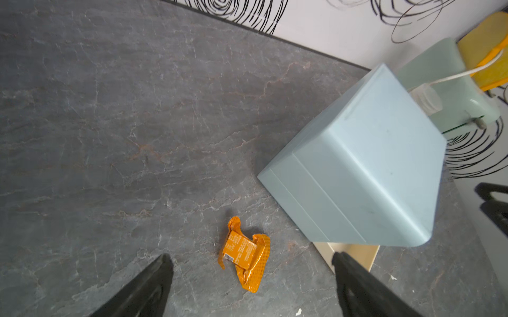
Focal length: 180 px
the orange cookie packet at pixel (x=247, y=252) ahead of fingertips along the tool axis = 0.096 m
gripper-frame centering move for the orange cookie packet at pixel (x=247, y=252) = 0.006 m to the left; 0.122 m down
